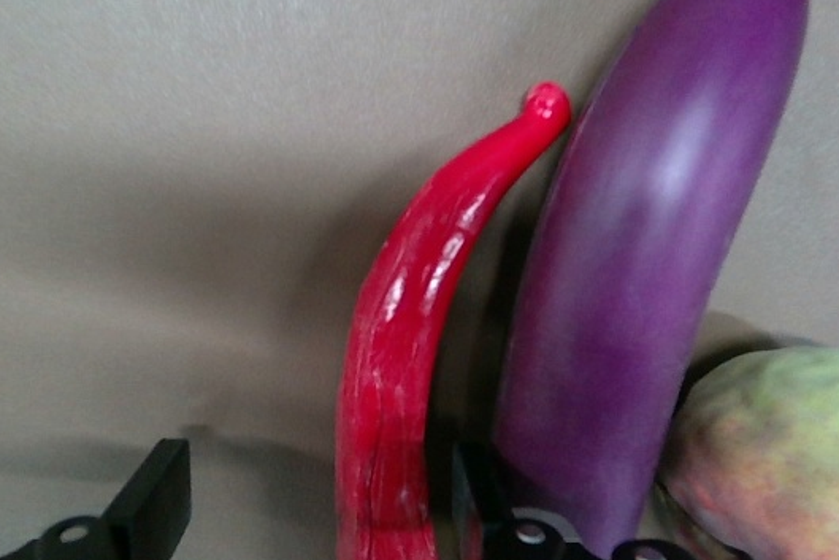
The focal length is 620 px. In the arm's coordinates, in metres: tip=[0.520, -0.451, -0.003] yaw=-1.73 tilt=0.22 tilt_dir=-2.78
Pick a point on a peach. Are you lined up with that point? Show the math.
Peach: pixel (776, 483)
Going straight down, the gripper lands at: (321, 464)
Offset right in the image ≈ 0.095 m
Offset up in the image ≈ 0.017 m, ignoring height (the point only appears below the landing spot because of the viewpoint)
Image right, in the arm's axes = (cos(yaw), sin(yaw)) = (cos(-1.73), sin(-1.73)) = (-0.159, -0.987)
Image up, in the arm's axes = (-sin(yaw), cos(yaw)) = (0.987, -0.159)
Move = offset right × image right + offset up × image up = 0.095 × (-0.159, -0.987) + 0.017 × (0.987, -0.159) = (0.002, -0.096) m
Goal = tip + move = (0.520, -0.451) + (0.002, -0.096) = (0.522, -0.547) m
Distance to move = √(0.002² + (-0.096)²) = 0.096 m
Lined up (within 0.02 m)? 0.096 ≥ 0.02, so no
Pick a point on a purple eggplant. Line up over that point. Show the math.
Purple eggplant: pixel (641, 276)
Going straight down, the gripper lands at: (321, 464)
Offset right in the image ≈ 0.066 m
Offset up in the image ≈ 0.061 m
Image right, in the arm's axes = (cos(yaw), sin(yaw)) = (cos(-1.73), sin(-1.73)) = (-0.159, -0.987)
Image up, in the arm's axes = (-sin(yaw), cos(yaw)) = (0.987, -0.159)
Move = offset right × image right + offset up × image up = 0.066 × (-0.159, -0.987) + 0.061 × (0.987, -0.159) = (0.050, -0.075) m
Goal = tip + move = (0.520, -0.451) + (0.050, -0.075) = (0.570, -0.526) m
Distance to move = √(0.050² + (-0.075)²) = 0.090 m
Already lined up (within 0.02 m)? 0.090 ≥ 0.02, so no
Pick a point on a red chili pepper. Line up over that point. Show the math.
Red chili pepper: pixel (403, 308)
Going straight down, the gripper lands at: (321, 464)
Offset right in the image ≈ 0.019 m
Offset up in the image ≈ 0.051 m
Image right, in the arm's axes = (cos(yaw), sin(yaw)) = (cos(-1.73), sin(-1.73)) = (-0.159, -0.987)
Image up, in the arm's axes = (-sin(yaw), cos(yaw)) = (0.987, -0.159)
Move = offset right × image right + offset up × image up = 0.019 × (-0.159, -0.987) + 0.051 × (0.987, -0.159) = (0.047, -0.027) m
Goal = tip + move = (0.520, -0.451) + (0.047, -0.027) = (0.567, -0.478) m
Distance to move = √(0.047² + (-0.027)²) = 0.054 m
Already lined up (within 0.02 m)? 0.054 ≥ 0.02, so no
